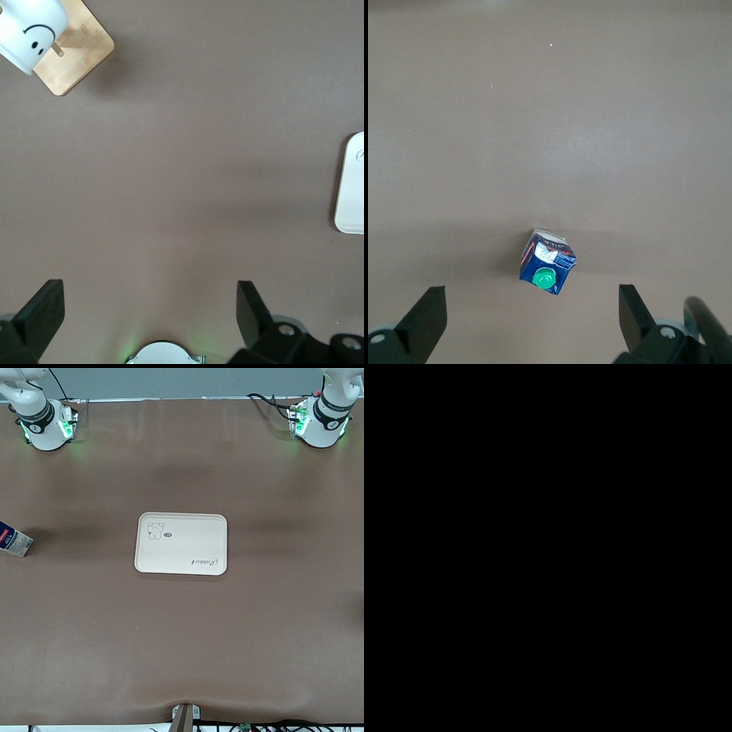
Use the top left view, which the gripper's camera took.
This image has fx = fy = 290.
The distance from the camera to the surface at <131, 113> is 0.608 metres.
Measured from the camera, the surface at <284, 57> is 0.596 metres away.
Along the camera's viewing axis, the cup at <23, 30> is 0.320 metres out.
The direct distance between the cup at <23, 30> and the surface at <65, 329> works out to 0.656 metres.
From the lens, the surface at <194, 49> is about 0.589 metres away.
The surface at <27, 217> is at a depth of 0.644 metres.
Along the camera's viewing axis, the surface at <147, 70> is 0.594 metres out.
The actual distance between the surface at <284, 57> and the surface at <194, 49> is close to 0.180 metres.
